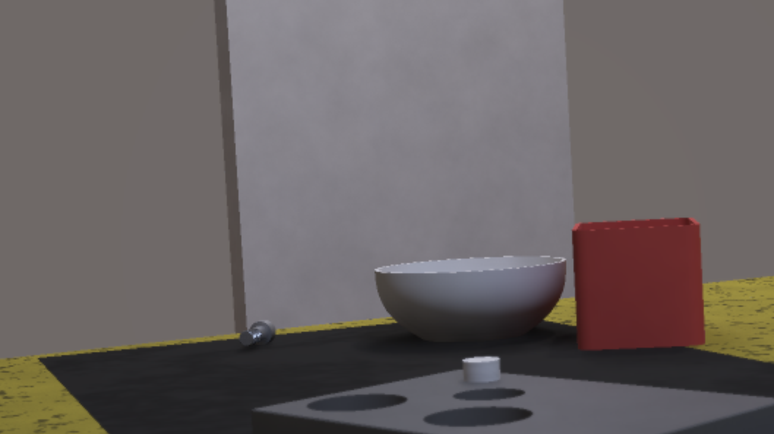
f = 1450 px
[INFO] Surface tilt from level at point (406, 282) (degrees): 87 degrees
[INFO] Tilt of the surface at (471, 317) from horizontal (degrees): 53 degrees
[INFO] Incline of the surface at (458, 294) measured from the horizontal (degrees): 78 degrees
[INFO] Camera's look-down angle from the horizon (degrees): 2 degrees
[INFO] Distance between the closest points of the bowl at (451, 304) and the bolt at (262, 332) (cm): 6 cm
